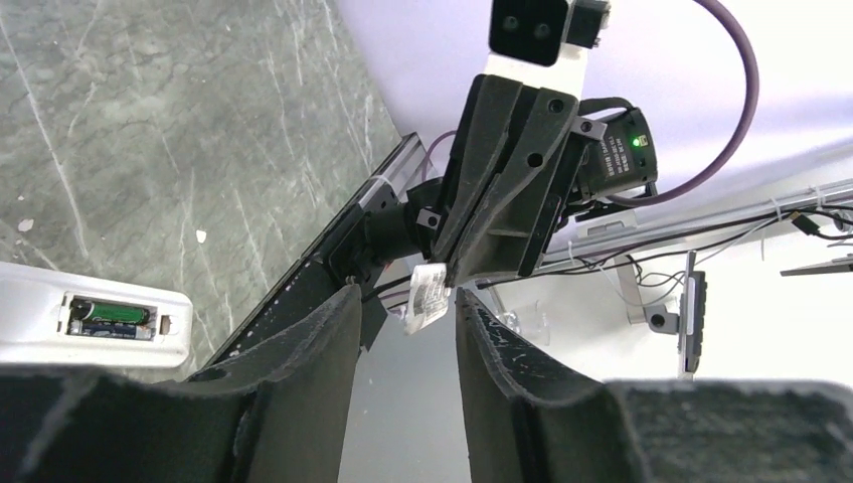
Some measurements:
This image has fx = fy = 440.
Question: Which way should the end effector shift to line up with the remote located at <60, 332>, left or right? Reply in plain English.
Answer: From the hand's current position, the remote located at <60, 332> is to the left.

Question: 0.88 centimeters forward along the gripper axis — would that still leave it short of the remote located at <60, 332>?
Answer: yes

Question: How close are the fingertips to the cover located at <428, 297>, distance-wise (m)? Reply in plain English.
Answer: The cover located at <428, 297> lies roughly 0.012 meters from the fingertips.

